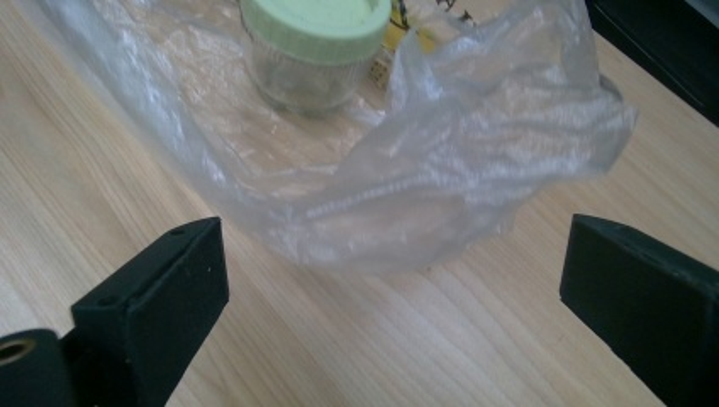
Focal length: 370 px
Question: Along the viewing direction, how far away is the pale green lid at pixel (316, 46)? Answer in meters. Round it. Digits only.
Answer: 0.19

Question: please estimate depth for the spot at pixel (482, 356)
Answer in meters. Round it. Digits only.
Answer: 0.20

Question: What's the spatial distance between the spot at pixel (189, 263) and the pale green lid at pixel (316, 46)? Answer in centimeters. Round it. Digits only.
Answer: 15

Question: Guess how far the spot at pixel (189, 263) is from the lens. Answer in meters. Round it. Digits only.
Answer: 0.07

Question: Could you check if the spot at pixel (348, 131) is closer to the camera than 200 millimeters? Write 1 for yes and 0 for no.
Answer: 0

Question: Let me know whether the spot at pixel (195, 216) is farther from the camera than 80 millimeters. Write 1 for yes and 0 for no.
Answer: 1

